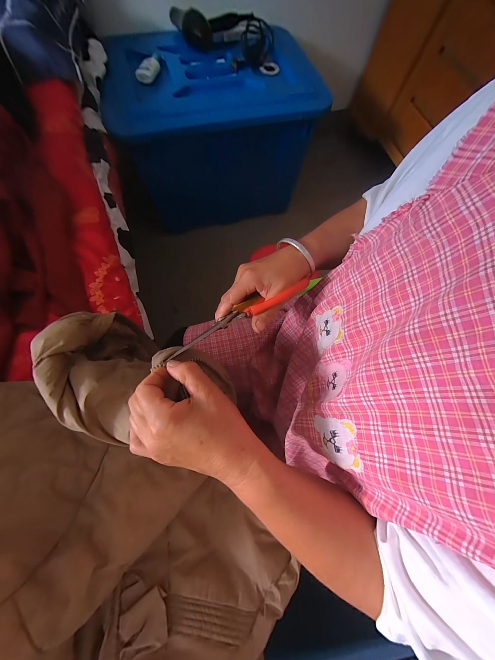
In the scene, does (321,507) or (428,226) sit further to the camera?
(321,507)

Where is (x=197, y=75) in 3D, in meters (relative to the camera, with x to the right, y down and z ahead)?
(-0.169, -0.856, 0.765)

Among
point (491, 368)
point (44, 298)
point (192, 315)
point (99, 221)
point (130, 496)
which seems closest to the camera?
point (491, 368)

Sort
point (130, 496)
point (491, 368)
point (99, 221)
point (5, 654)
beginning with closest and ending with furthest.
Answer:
point (491, 368), point (5, 654), point (130, 496), point (99, 221)

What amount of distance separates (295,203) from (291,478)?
1.340m

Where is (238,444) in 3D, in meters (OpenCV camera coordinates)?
(-0.007, 0.096, 0.191)

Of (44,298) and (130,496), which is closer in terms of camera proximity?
(130,496)

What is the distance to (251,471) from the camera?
19.0 centimetres

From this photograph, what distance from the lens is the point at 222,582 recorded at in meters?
0.299

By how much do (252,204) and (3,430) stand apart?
121.3cm

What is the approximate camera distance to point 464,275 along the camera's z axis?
157 millimetres

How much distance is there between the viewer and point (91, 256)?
1.485 ft

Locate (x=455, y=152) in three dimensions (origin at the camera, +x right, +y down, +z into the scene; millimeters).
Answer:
(158, -134, 172)

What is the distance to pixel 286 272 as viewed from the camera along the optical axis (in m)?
0.278

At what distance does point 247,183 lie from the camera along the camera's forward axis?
1.035 metres

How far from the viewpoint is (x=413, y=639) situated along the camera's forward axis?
178 mm

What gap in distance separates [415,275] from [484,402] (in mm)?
104

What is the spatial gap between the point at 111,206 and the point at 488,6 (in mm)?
1421

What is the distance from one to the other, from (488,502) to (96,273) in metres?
0.583

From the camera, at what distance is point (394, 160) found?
4.200ft

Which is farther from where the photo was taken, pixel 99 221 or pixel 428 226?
pixel 99 221

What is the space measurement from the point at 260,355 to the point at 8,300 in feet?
1.471

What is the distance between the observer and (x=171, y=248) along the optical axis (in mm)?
1003
